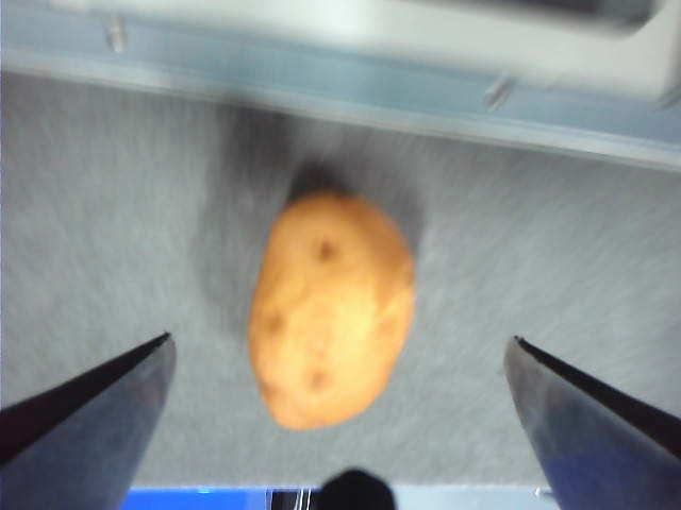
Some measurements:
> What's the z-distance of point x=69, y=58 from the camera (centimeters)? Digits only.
18.3
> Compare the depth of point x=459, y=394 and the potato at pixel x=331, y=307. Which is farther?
point x=459, y=394
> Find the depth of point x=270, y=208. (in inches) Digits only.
8.1
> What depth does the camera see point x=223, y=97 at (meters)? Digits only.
0.192
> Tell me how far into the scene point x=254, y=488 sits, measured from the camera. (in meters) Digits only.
0.243
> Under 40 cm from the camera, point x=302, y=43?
Yes
